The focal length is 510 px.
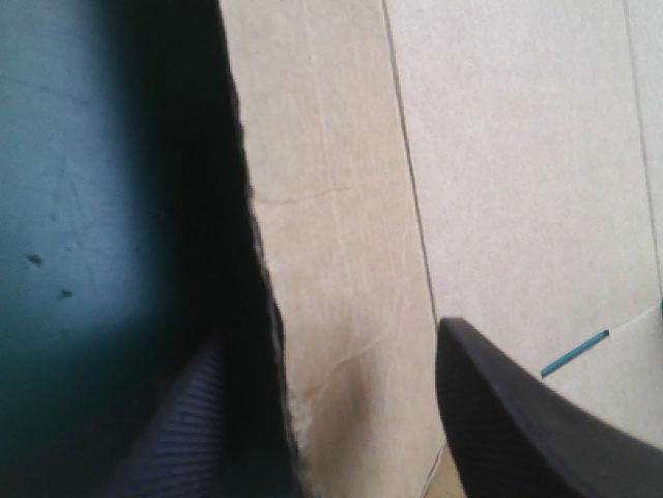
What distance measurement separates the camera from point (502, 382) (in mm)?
87

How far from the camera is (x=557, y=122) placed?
0.219m

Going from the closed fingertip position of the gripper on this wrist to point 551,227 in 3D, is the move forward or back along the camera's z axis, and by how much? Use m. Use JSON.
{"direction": "forward", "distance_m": 0.096}

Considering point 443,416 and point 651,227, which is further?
point 651,227

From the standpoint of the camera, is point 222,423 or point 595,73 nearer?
point 222,423

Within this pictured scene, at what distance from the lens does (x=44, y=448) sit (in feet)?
0.367

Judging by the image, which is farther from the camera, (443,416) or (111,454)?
(443,416)

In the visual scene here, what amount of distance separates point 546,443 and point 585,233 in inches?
7.23

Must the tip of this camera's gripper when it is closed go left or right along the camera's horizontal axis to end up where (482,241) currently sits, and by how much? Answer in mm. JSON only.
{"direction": "right", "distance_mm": 56}

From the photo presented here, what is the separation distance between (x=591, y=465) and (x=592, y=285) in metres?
0.190

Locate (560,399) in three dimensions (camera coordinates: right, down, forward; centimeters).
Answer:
(3.7, 2.8, 8.2)

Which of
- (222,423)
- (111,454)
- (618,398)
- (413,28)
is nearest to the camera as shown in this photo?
(111,454)

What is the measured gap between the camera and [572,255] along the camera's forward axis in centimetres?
22.4

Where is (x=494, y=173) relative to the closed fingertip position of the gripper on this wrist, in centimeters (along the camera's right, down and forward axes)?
(6.2, -5.1, 7.6)

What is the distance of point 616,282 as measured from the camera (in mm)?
243

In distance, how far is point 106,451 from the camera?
70mm

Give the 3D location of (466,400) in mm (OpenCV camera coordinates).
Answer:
(26, 33, 97)

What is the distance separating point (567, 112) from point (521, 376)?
0.550 feet

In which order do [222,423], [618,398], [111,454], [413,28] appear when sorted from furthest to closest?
[618,398] > [413,28] > [222,423] > [111,454]

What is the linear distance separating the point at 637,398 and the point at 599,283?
0.067 metres

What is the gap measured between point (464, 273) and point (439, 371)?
3.10 inches

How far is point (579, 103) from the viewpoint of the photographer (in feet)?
0.745

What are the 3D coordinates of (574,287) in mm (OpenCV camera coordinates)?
(107, 28, 224)

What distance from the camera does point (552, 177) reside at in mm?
216

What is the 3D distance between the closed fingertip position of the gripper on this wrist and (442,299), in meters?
0.072

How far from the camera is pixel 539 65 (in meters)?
0.212

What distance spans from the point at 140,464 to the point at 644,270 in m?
0.262
